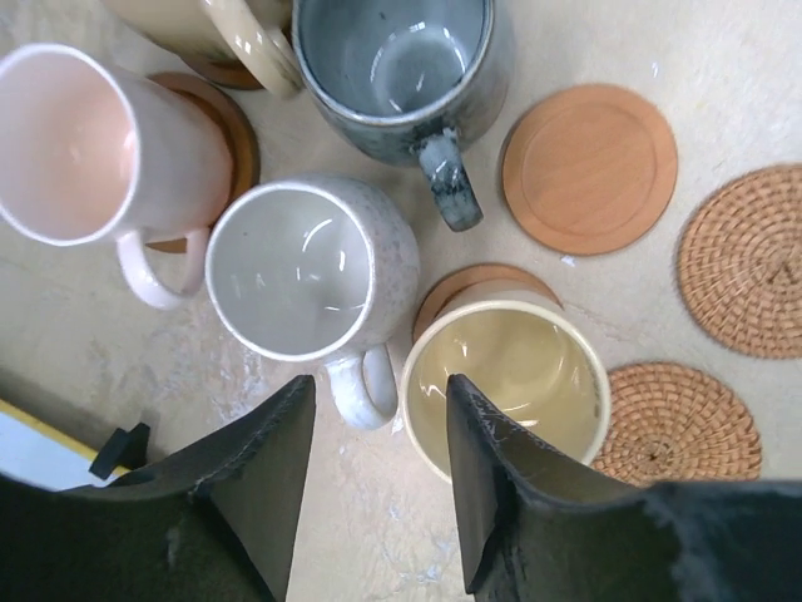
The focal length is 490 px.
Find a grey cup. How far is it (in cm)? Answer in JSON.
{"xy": [407, 75], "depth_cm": 26.3}
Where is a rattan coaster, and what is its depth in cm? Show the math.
Position in the image: (739, 262)
Edges: (739, 178), (739, 351)
Span in the image = 351 - 178 = 173 px
Real span ≈ 9.1 cm
Distance = focal length * real span / span in the image = 490 * 9.1 / 173 = 25.8 cm
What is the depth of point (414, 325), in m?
0.292
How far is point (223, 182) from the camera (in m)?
0.280
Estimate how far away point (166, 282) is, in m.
0.324
